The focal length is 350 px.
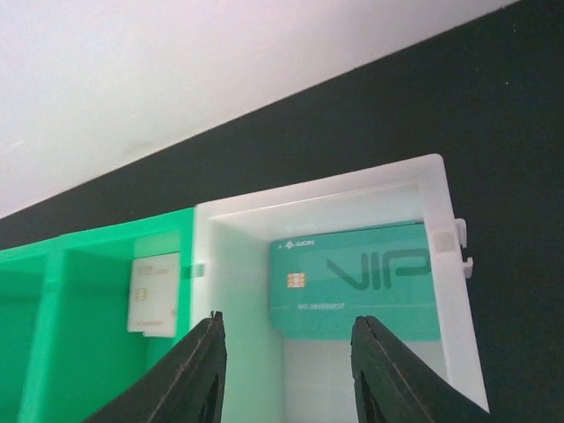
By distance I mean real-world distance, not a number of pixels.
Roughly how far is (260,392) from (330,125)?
0.581 feet

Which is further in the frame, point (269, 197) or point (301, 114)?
point (301, 114)

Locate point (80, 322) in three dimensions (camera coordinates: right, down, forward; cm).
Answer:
(-13.4, 7.4, 23.0)

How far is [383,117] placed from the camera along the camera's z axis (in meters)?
0.232

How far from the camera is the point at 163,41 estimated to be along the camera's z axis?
22.6 cm

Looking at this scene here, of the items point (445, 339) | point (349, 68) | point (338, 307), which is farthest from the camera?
point (349, 68)

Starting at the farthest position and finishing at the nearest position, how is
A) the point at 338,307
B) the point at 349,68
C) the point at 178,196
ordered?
the point at 178,196, the point at 349,68, the point at 338,307

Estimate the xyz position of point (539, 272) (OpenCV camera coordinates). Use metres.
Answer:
(0.129, 0.031, 0.175)

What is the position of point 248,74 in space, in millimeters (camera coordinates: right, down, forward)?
(-25, -101, 260)

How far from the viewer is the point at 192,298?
0.562 feet

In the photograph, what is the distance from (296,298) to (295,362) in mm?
43

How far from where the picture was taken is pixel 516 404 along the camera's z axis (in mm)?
166

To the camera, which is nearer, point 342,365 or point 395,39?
point 342,365

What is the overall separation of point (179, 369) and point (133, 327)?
221 millimetres

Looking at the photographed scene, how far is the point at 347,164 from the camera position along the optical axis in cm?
23.5

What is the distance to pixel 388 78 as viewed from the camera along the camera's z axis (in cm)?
24.0

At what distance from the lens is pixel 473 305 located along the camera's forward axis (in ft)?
0.602

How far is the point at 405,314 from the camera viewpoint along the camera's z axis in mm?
180

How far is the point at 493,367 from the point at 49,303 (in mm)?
260

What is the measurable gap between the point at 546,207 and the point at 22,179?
45.4 cm

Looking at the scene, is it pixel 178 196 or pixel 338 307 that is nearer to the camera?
pixel 338 307

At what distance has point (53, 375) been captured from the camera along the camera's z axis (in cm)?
21.1

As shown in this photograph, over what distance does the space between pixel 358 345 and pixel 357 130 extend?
17.6cm
